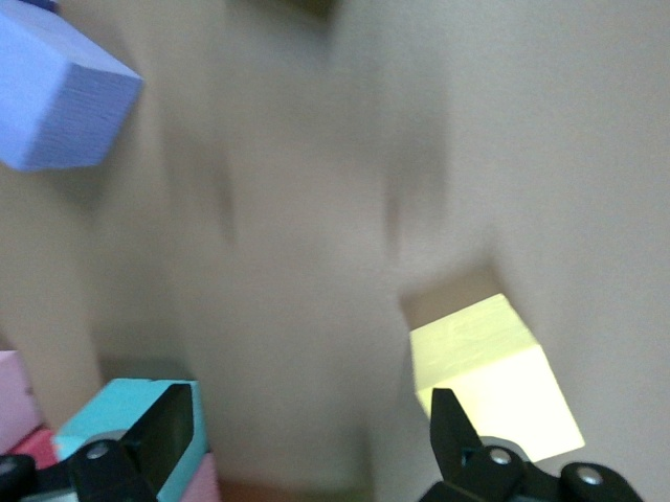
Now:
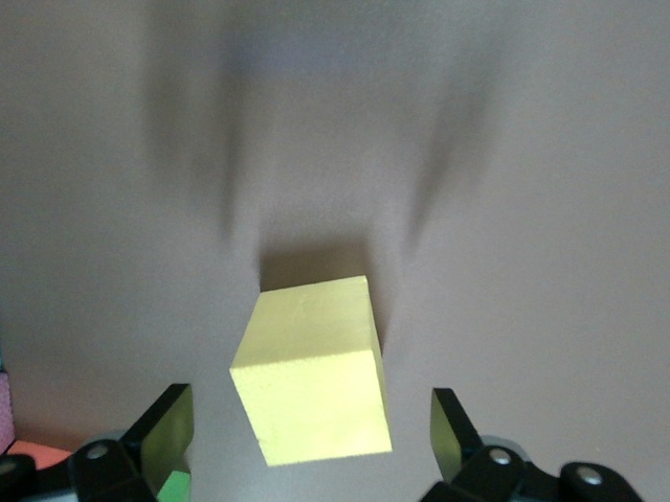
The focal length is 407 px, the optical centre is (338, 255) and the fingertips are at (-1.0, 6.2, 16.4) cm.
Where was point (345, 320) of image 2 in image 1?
[501, 330]
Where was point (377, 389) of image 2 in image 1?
[555, 380]
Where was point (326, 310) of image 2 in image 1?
[478, 328]
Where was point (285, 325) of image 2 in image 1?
[449, 348]
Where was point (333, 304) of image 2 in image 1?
[483, 322]
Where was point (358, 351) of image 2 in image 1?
[526, 350]
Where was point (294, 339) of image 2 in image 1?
[462, 356]
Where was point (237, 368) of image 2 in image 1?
[423, 389]
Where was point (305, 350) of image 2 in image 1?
[477, 361]
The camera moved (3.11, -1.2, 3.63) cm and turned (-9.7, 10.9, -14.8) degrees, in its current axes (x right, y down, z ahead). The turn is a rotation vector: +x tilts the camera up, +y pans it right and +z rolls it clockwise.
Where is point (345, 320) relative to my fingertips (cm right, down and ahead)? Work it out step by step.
In image 1: (501, 330)
Lens distortion: small
Without the rotation = (501, 330) rotated by (9.7, -10.9, 14.8) degrees = (401, 285)
Shift in x = 401 - 345 = 56 px
Pixels from centre = 401 - 338 = 63 px
Depth = (focal length * move right - pixels from centre * move ahead) / shift = (407 * 3.11 - 63 * 3.63) / 56 = (1265.77 - 228.69) / 56 = 1037.08 / 56 = 18.5 cm
Right of the camera = (x - centre x) * depth / focal length = (345 - 338) * 18.5 / 407 = 0.3 cm
Down from the camera = (y - centre y) * depth / focal length = (320 - 255) * 18.5 / 407 = 3.0 cm
Offset = (right, down, depth) - fingertips = (0.3, 3.0, 18.5) - (-1.0, 6.2, 16.4) = (1.3, -3.2, 2.1) cm
Would closing now pinch that exact spot? no
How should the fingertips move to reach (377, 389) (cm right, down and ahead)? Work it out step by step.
In image 1: (555, 380)
Lens distortion: small
Without the rotation = (555, 380) rotated by (9.7, -10.9, 14.8) degrees = (432, 338)
Shift in x = 432 - 377 = 55 px
Pixels from centre = 432 - 338 = 94 px
Depth = (focal length * move right - pixels from centre * move ahead) / shift = (407 * 3.11 - 94 * 3.63) / 55 = (1265.77 - 341.22) / 55 = 924.55 / 55 = 16.8 cm
Right of the camera = (x - centre x) * depth / focal length = (377 - 338) * 16.8 / 407 = 1.6 cm
Down from the camera = (y - centre y) * depth / focal length = (389 - 255) * 16.8 / 407 = 5.5 cm
Offset = (right, down, depth) - fingertips = (1.6, 5.5, 16.8) - (-1.0, 6.2, 16.4) = (2.6, -0.7, 0.4) cm
Would closing now pinch that exact spot? maybe
